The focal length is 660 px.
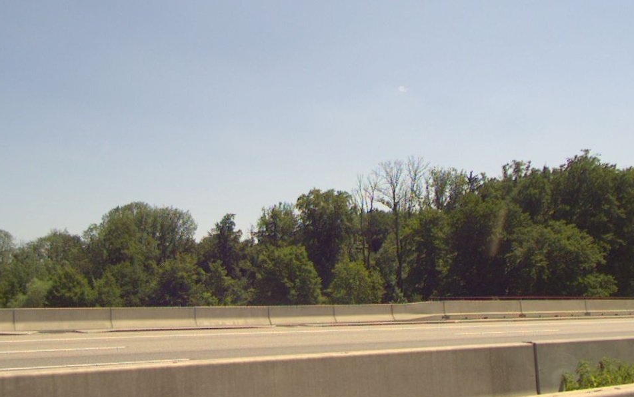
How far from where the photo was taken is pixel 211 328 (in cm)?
2197

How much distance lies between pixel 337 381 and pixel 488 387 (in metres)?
1.75

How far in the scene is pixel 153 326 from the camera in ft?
74.6

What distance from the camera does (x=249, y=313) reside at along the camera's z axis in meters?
27.0

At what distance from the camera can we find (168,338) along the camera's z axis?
16.9 meters

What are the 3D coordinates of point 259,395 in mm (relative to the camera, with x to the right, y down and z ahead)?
(-410, 1339, 4530)

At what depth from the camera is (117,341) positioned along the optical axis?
15.8m

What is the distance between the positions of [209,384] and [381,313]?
90.6ft

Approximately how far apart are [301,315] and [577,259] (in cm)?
6362

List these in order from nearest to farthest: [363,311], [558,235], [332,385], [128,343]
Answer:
1. [332,385]
2. [128,343]
3. [363,311]
4. [558,235]

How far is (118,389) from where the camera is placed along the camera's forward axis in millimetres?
3918

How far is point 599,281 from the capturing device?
84.1 metres

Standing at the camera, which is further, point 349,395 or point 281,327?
point 281,327

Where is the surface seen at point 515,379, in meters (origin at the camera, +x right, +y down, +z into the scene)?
(1.84, 1.63, 6.28)

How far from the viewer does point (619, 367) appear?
6224mm

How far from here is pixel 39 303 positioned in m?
21.9

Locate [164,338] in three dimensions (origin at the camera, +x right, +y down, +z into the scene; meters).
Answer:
(-4.07, 3.58, 16.93)

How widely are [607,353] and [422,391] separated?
2.69 metres

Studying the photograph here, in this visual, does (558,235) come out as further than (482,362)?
Yes

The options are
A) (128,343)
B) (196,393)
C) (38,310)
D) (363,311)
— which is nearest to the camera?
(196,393)

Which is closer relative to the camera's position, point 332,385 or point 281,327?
point 332,385

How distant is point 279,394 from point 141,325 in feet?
63.7

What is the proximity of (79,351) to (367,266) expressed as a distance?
212ft
